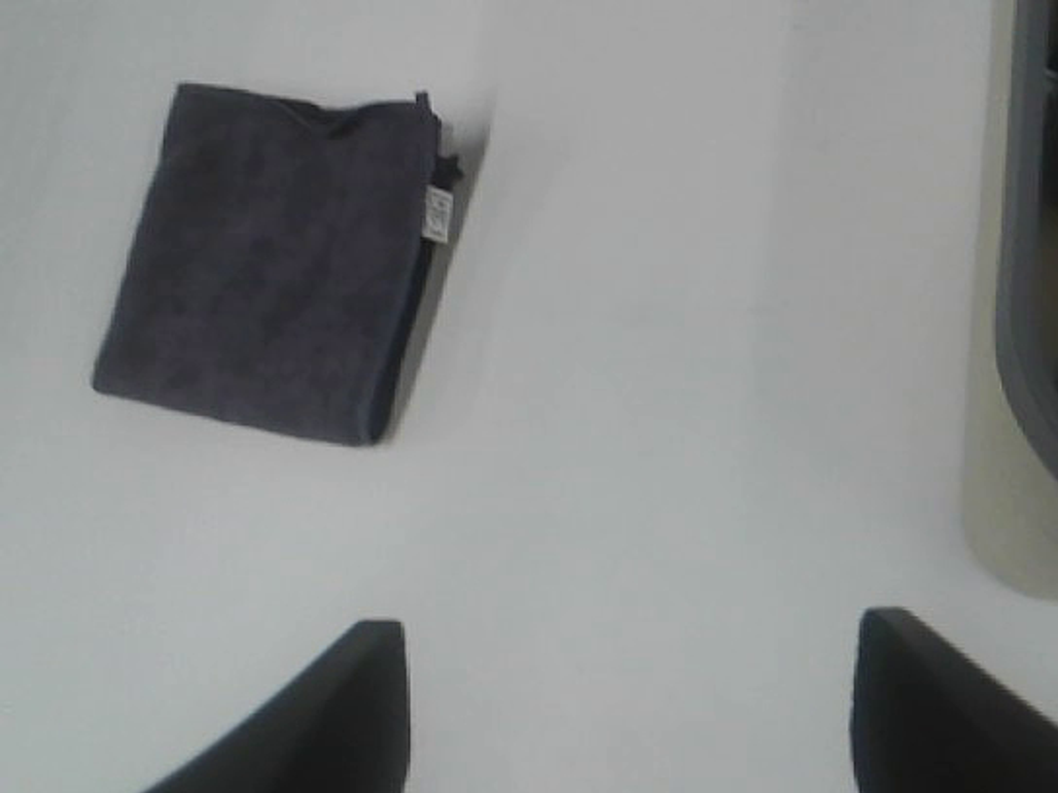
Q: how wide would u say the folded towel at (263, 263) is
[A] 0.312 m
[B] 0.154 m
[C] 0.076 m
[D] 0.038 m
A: B
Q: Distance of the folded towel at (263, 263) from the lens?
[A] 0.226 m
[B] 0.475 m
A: B
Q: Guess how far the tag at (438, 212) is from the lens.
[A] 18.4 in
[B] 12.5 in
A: A
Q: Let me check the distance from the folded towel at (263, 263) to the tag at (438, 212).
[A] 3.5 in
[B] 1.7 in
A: A
